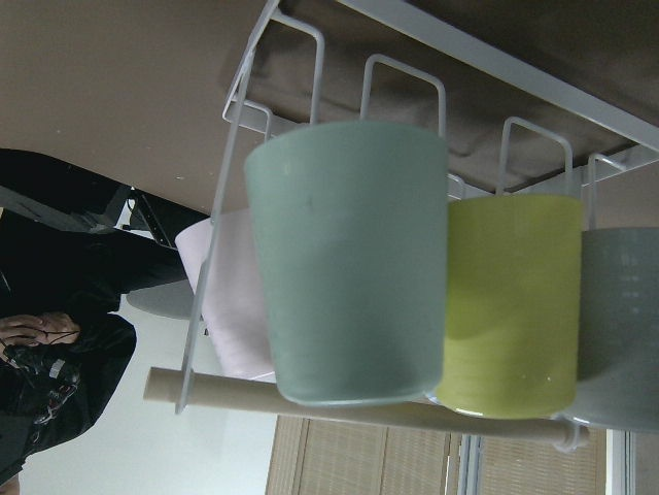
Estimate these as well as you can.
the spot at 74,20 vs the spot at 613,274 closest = the spot at 613,274
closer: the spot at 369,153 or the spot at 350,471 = the spot at 369,153
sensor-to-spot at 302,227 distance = 15 centimetres
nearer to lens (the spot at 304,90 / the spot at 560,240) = the spot at 560,240
